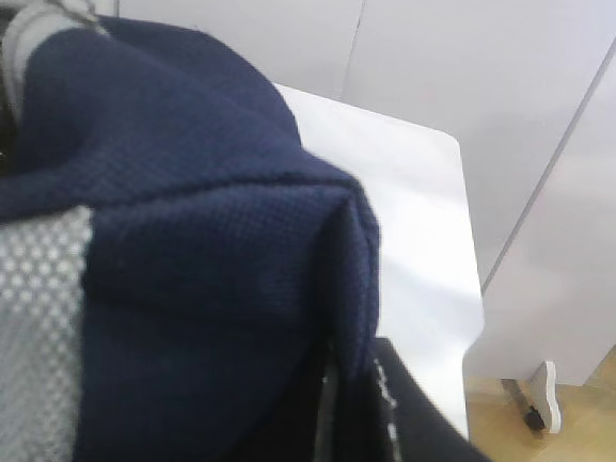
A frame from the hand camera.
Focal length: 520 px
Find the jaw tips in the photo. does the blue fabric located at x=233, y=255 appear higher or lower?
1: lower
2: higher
2: higher
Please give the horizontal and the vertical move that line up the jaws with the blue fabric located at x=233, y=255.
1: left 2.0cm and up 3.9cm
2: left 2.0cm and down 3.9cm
1: left 2.0cm and up 3.9cm
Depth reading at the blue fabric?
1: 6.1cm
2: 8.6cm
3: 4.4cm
2: 8.6cm
